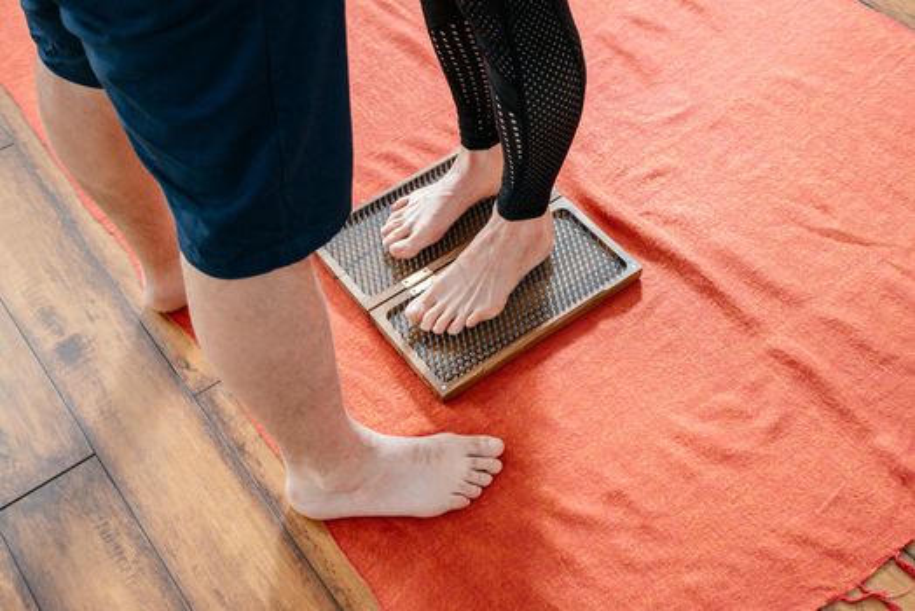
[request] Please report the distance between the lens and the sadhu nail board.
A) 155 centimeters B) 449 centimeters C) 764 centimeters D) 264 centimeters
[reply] A
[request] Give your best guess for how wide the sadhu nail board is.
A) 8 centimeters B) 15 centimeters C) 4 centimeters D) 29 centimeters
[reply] D
